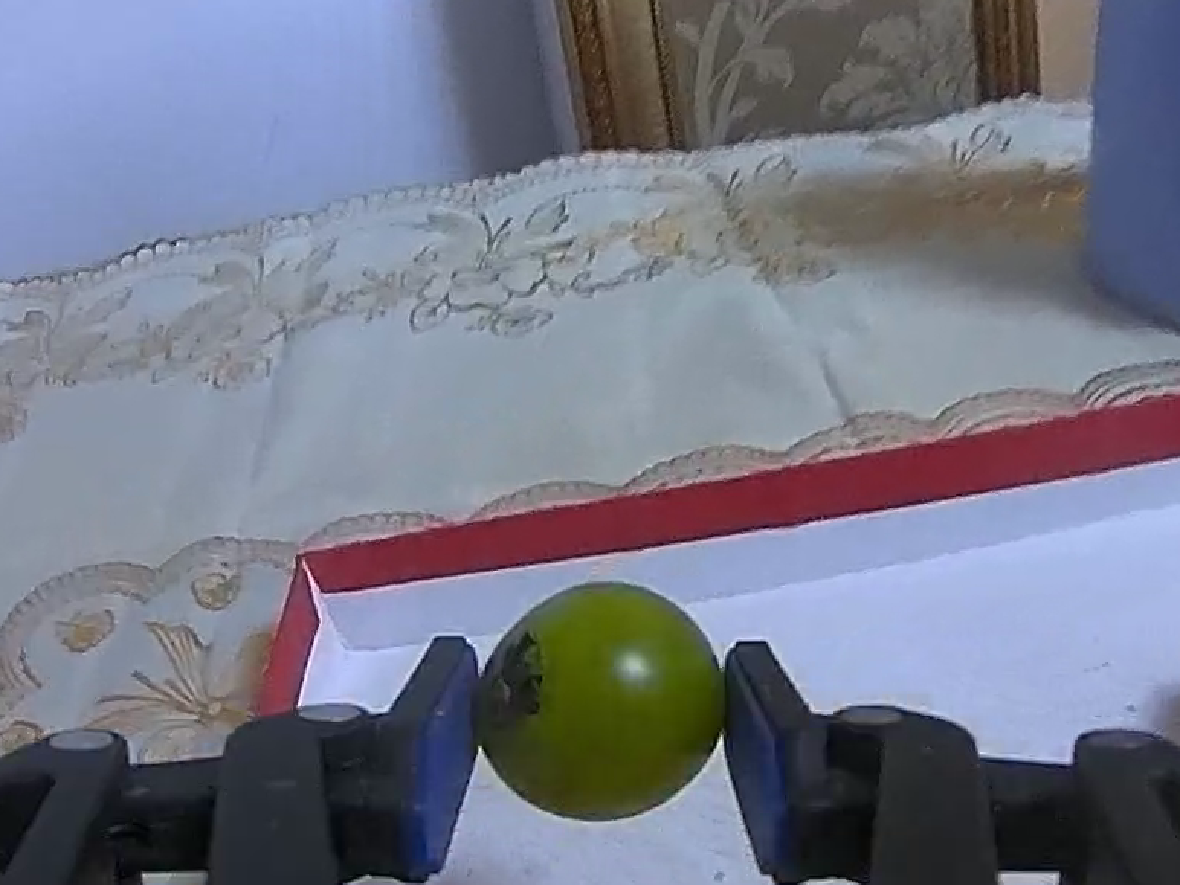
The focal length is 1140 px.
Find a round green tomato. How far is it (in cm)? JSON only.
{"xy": [605, 701], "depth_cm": 13.3}
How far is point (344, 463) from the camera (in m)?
0.392
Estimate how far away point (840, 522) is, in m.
0.295
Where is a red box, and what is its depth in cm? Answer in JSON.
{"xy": [793, 499], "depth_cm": 29.4}
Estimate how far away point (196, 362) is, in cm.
48.0
